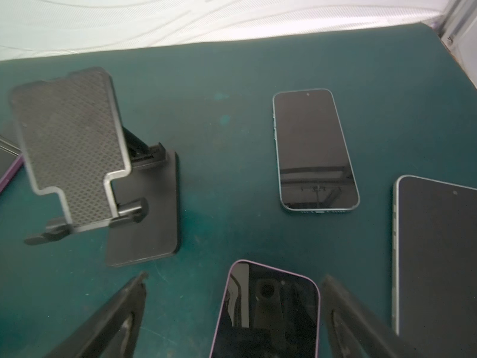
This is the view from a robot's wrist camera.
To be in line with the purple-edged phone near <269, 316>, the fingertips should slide 3cm to the right.
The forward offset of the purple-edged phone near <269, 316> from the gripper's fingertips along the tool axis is 3cm.
